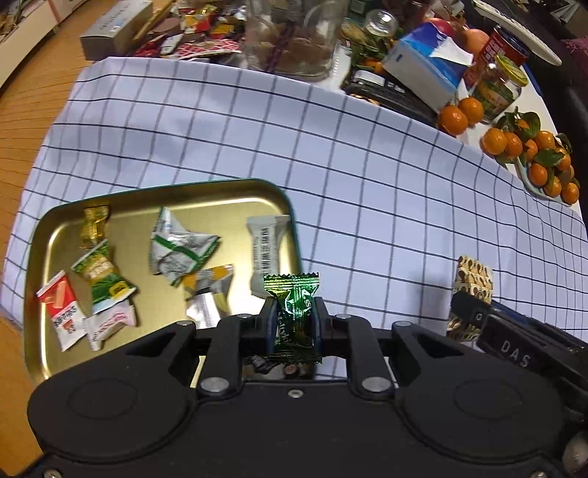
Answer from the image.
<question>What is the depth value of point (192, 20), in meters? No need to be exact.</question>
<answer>0.34 m.</answer>
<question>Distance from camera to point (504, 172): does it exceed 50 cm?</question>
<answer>No.</answer>
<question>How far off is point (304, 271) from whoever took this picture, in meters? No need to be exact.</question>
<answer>0.26 m.</answer>
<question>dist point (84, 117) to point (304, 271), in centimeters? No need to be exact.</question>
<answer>34 cm.</answer>
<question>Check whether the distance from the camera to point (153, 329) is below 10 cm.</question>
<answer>No.</answer>
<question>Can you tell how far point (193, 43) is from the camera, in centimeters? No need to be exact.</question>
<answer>30 cm.</answer>
